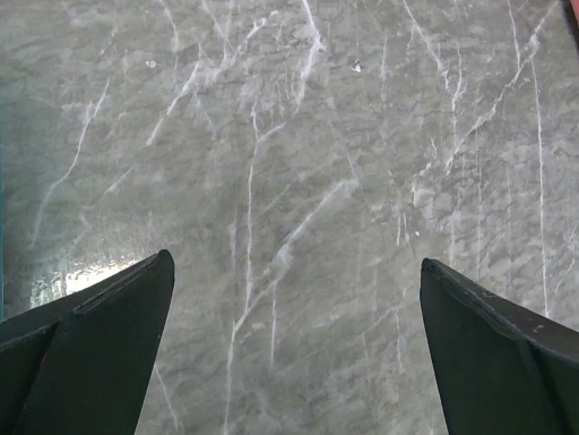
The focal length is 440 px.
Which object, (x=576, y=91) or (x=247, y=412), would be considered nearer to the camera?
(x=247, y=412)

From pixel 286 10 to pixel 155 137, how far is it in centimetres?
16.9

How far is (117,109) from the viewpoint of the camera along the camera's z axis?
0.33m

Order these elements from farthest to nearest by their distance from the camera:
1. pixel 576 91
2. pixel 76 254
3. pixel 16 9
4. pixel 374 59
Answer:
pixel 576 91
pixel 374 59
pixel 16 9
pixel 76 254

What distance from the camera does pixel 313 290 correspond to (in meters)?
0.34

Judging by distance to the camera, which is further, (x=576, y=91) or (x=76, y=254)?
(x=576, y=91)

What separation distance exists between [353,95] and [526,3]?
270 mm

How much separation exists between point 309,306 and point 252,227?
74 mm

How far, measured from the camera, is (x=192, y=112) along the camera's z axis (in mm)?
347

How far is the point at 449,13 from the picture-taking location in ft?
1.47

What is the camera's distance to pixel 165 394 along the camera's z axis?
0.30 meters

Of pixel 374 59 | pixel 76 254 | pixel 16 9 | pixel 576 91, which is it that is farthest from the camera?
pixel 576 91

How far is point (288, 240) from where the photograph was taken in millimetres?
345

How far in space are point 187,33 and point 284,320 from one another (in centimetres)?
24.1

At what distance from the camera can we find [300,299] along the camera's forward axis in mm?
338

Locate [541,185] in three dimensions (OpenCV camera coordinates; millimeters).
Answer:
(254, -32, 431)

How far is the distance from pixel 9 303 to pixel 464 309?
0.29m

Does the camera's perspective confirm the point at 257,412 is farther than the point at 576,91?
No

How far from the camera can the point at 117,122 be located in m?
0.33

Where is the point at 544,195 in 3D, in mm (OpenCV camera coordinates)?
(256, -22, 429)

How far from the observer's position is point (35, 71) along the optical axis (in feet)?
1.06

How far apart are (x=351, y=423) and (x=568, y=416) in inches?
11.57

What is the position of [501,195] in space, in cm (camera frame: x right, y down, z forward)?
(20.4, -2.1, 41.4)
